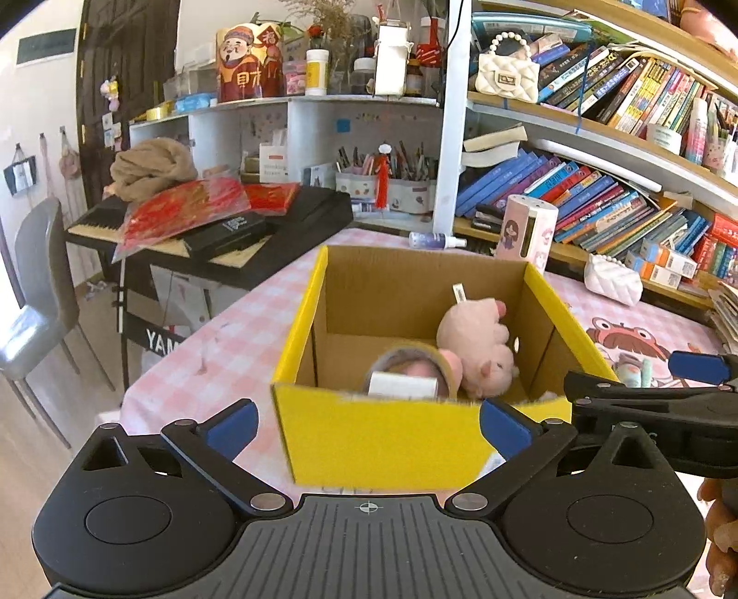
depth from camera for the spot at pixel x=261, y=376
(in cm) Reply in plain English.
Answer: The camera is separated from the spot at pixel x=261, y=376 by 35.7 cm.
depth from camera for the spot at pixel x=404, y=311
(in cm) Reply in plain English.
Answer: The camera is separated from the spot at pixel x=404, y=311 by 40.4 cm.
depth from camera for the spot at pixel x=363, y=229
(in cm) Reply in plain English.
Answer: The camera is separated from the spot at pixel x=363, y=229 by 80.3 cm.
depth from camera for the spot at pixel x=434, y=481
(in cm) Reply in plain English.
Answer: The camera is separated from the spot at pixel x=434, y=481 by 24.3 cm.
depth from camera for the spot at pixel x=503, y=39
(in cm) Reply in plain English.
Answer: The camera is separated from the spot at pixel x=503, y=39 by 46.9 cm.
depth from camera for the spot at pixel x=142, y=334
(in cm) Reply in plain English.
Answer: The camera is separated from the spot at pixel x=142, y=334 by 104.5 cm.
